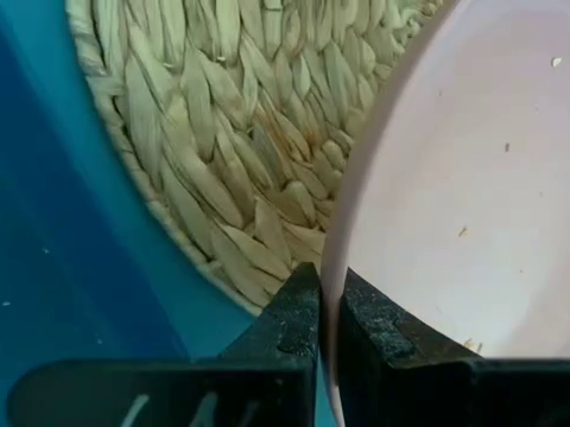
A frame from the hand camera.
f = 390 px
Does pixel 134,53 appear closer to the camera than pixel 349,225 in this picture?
no

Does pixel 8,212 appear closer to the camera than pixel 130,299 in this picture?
yes

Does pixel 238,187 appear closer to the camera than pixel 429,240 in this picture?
no

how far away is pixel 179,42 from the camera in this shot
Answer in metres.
approximately 0.148 metres

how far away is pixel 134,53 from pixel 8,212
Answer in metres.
approximately 0.069 metres

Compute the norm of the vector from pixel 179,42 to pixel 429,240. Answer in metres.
approximately 0.118 metres

